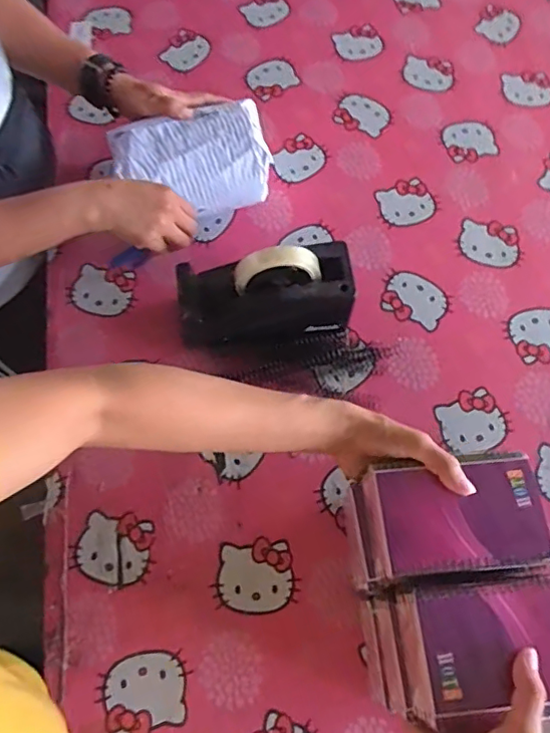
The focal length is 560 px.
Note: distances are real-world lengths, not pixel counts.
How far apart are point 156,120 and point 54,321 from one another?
28.8cm

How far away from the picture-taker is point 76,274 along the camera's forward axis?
741 millimetres

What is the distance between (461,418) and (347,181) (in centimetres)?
38.2

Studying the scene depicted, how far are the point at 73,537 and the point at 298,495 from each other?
0.251 m

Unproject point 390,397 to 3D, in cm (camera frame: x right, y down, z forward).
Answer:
(14.1, 3.7, 68.2)

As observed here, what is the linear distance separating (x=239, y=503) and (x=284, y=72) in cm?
68.5

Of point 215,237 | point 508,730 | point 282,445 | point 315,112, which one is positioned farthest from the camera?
point 315,112

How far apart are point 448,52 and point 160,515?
2.848ft

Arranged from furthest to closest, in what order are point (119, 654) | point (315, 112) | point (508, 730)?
point (315, 112) → point (119, 654) → point (508, 730)

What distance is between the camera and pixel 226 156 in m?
0.682

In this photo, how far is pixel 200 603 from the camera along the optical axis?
58.8 centimetres

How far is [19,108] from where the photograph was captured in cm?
69.0

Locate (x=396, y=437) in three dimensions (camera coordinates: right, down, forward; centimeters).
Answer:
(10.2, 5.9, 47.1)

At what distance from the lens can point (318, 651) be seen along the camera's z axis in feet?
1.881

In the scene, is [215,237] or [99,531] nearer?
[99,531]

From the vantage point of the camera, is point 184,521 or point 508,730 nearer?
point 508,730

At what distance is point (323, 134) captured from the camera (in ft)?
2.809

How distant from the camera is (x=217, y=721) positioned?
547mm

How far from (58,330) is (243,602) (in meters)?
0.403

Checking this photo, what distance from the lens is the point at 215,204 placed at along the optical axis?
0.712m

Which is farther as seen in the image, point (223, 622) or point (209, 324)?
point (209, 324)

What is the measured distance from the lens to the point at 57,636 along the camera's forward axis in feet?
1.874

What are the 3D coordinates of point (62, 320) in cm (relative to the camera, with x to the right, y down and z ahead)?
(-27.4, -5.9, 72.4)
